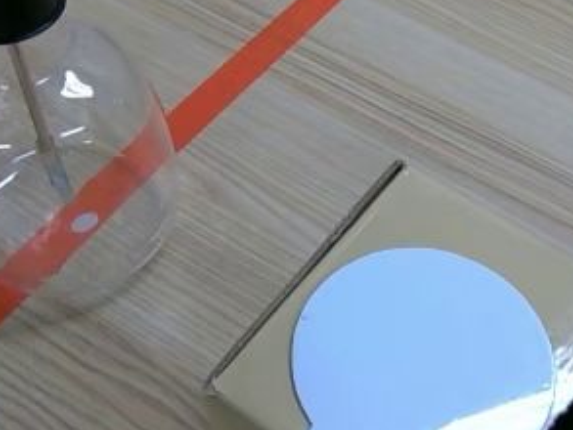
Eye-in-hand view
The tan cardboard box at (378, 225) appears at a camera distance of 22 centimetres.
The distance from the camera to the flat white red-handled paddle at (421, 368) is 20 centimetres.
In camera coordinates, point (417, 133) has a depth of 39 centimetres.
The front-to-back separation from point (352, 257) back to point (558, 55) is 21 centimetres.
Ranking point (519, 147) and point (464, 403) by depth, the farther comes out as point (519, 147).
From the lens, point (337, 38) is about 44 centimetres away.
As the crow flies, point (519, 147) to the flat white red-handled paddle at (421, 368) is 22 centimetres.
